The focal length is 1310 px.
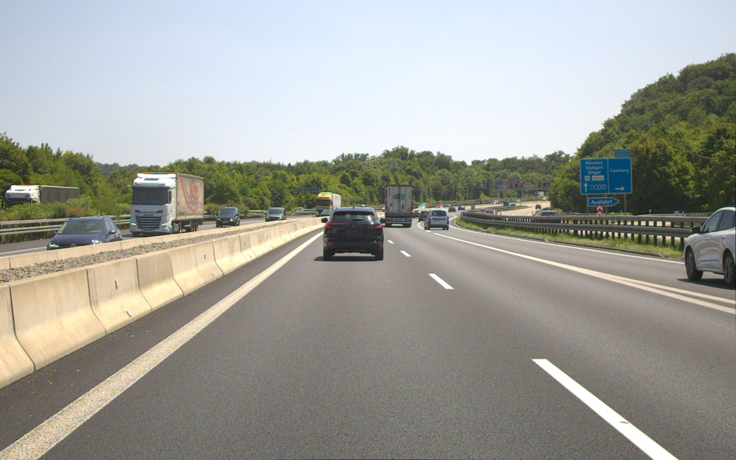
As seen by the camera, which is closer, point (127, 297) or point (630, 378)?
point (630, 378)

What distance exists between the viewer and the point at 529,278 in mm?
29475

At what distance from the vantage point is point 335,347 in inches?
580

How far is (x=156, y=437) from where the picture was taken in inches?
350

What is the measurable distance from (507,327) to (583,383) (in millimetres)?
5591

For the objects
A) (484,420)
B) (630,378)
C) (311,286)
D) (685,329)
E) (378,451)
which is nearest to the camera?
(378,451)

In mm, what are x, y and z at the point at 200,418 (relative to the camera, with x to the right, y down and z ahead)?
(-1217, 1413, 9673)

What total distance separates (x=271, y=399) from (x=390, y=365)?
253cm

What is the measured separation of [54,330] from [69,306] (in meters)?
0.84

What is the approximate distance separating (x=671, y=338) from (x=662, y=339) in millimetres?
205

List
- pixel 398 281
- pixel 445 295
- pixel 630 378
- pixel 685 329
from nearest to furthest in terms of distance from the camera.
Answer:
pixel 630 378
pixel 685 329
pixel 445 295
pixel 398 281

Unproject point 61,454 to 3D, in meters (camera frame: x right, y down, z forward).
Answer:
(-1.92, 1.44, 8.28)

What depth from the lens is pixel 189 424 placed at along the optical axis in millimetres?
9300

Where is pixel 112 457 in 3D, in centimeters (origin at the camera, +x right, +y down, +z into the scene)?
(-157, 143, 815)

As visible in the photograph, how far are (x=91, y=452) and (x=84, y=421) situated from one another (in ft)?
4.01

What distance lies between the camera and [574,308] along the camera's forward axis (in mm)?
20486

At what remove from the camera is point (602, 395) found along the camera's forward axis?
1112cm

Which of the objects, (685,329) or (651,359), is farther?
(685,329)

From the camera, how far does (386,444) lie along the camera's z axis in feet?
28.4

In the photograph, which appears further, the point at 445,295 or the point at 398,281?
the point at 398,281

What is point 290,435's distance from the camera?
8.99 meters

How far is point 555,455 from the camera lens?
8241 millimetres

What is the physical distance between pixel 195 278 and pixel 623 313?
805cm
